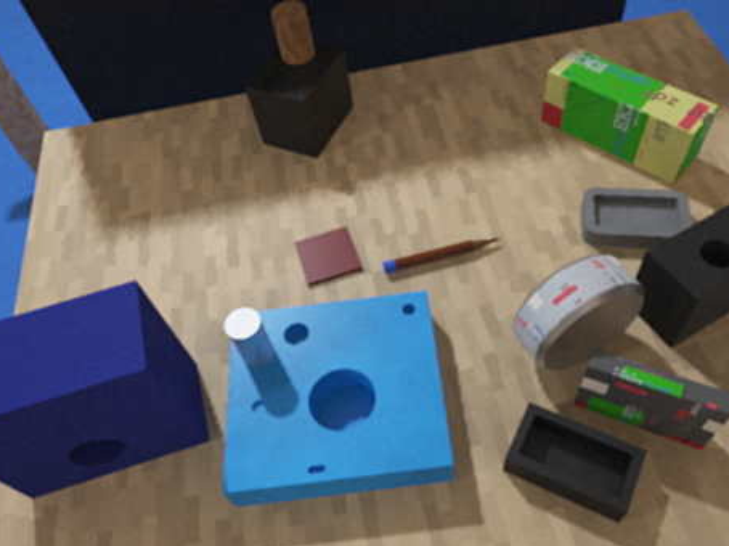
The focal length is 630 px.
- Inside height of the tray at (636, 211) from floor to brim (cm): 0.8
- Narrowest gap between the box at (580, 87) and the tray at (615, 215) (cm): 2.3
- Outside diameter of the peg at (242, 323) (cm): 2.3
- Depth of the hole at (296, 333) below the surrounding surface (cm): 1.0
